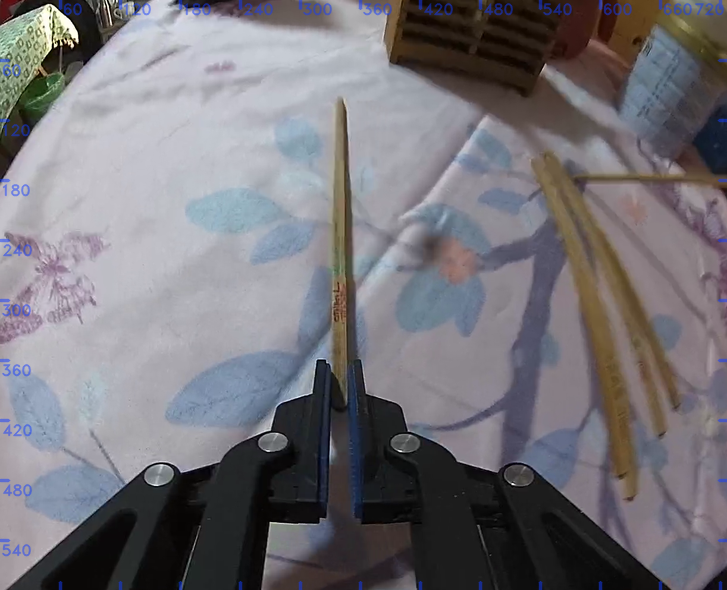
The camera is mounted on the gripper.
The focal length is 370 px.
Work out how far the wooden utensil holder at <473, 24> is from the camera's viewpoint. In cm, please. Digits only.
22.7
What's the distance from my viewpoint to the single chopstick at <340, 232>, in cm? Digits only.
16.8
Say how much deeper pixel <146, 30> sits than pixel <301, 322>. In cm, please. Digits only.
9.7
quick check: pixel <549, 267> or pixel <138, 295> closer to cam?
pixel <138, 295>
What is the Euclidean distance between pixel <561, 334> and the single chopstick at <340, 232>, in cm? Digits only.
12.2
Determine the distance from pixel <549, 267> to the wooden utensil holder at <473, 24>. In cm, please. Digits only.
20.6
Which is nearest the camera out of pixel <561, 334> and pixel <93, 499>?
pixel <93, 499>
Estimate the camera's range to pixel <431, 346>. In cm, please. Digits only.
15.0
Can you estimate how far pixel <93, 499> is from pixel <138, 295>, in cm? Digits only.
8.8
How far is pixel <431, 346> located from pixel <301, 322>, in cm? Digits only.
5.4
